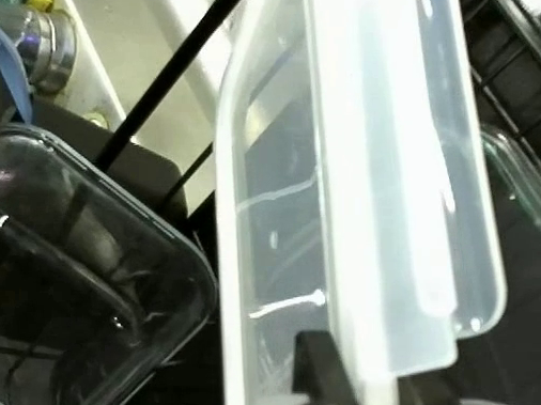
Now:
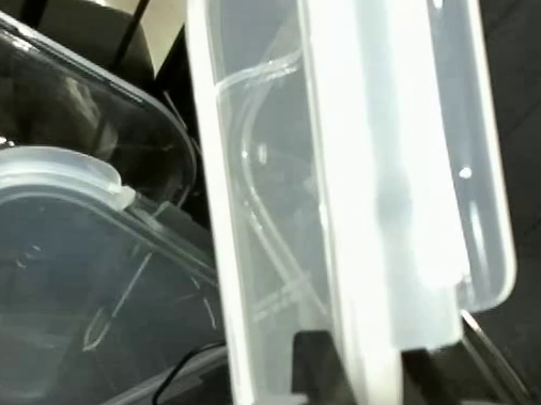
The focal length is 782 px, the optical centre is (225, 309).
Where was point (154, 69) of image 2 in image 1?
[188, 211]
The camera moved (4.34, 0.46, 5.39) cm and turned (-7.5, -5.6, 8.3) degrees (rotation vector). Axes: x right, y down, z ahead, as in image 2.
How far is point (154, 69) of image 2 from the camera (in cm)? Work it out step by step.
Same point in image 1: (188, 211)
Lens distortion: small
Corrected for the turn = (188, 211) rotated by (7.5, 5.6, -8.3) degrees = (243, 106)
Shift in x = 243 − 154 = 89 px
Pixels from centre = 243 − 225 = 18 px
Depth = (focal length × move right − pixels from centre × move ahead) / shift = (782 × 4.34 − 18 × 5.39) / 89 = (3393.88 − 97.02) / 89 = 3296.86 / 89 = 37.0 cm
